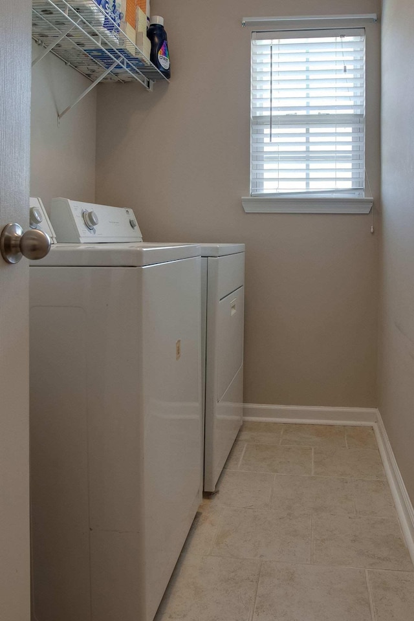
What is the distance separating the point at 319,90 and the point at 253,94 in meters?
0.32

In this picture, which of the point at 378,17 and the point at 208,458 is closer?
the point at 208,458

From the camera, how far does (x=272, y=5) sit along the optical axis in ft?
9.21

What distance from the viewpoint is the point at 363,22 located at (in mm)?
2760

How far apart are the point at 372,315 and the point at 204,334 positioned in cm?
115

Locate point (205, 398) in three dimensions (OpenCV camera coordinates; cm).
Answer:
(-1, 31, 207)

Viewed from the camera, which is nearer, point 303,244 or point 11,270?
point 11,270

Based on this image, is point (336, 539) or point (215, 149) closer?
point (336, 539)

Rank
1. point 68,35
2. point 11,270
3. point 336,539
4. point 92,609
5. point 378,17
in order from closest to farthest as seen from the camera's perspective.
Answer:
point 11,270 → point 92,609 → point 336,539 → point 68,35 → point 378,17

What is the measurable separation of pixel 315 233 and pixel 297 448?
1.04m

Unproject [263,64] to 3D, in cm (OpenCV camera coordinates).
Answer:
(28, -121, 284)

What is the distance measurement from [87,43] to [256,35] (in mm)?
915

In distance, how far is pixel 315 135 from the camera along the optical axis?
285 centimetres

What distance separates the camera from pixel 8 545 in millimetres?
780

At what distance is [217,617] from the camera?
143 cm

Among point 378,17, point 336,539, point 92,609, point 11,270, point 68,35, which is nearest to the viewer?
point 11,270

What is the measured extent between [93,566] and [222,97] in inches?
90.6

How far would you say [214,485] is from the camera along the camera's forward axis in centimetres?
209

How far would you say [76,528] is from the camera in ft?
4.11

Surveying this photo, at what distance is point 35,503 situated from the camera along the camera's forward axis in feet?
4.17

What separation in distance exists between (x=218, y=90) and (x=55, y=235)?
4.13ft

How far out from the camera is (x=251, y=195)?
2.89 m

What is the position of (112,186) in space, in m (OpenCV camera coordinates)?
(-0.48, -0.64, 2.98)
